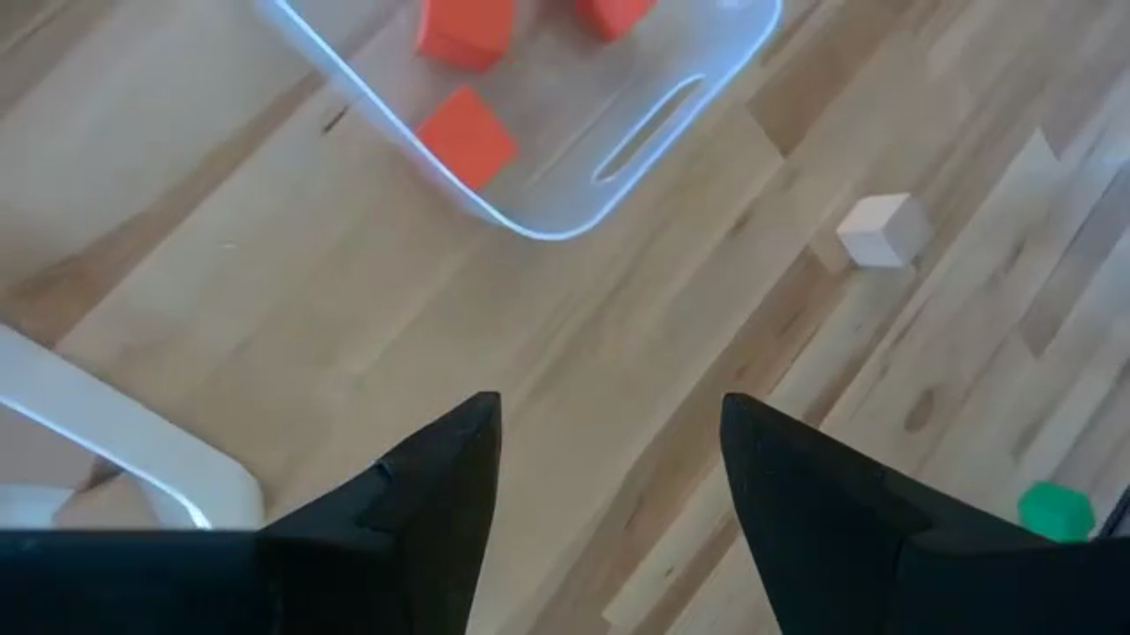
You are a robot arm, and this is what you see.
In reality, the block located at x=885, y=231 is 5.0 centimeters wide.
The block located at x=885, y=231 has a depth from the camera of 30.7 centimeters.
